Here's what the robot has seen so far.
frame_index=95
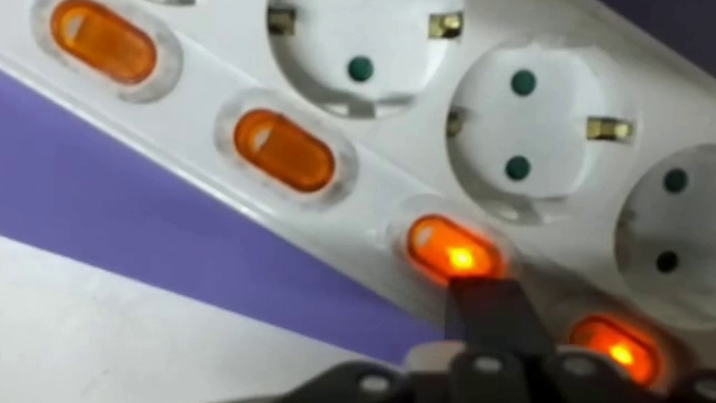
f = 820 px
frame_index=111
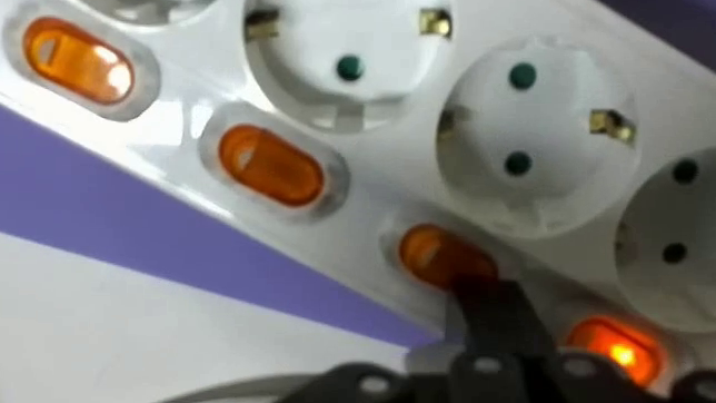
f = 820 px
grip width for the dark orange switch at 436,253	0.017 metres
